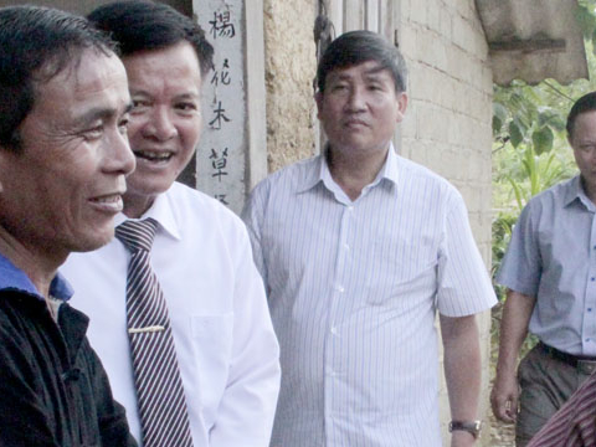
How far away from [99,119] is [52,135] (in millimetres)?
96

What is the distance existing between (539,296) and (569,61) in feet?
11.5

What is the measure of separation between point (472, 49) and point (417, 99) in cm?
163

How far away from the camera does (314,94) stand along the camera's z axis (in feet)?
14.4

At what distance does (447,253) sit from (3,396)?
2.34 m

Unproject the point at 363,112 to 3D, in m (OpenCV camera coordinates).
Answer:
(0.20, -0.34, 3.76)

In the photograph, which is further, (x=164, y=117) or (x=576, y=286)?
(x=576, y=286)

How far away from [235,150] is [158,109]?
3.32 ft

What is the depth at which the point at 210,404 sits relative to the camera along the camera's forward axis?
2.90m

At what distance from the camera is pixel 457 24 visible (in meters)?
7.29

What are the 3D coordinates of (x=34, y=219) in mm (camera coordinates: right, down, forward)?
(-433, -6, 1976)

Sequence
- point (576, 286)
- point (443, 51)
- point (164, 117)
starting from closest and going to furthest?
1. point (164, 117)
2. point (576, 286)
3. point (443, 51)

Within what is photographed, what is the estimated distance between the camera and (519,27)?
317 inches

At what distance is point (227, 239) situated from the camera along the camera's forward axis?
10.1ft

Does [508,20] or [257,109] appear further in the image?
[508,20]

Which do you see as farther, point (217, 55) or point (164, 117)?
point (217, 55)

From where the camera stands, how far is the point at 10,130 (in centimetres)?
196

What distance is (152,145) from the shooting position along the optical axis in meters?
2.87

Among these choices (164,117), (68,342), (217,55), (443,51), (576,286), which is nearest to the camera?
(68,342)

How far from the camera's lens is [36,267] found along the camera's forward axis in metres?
2.01

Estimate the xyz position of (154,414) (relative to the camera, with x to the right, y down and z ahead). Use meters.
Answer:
(-0.32, 0.42, 2.61)

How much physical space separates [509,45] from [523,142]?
68.4 inches

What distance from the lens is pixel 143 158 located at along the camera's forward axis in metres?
2.85
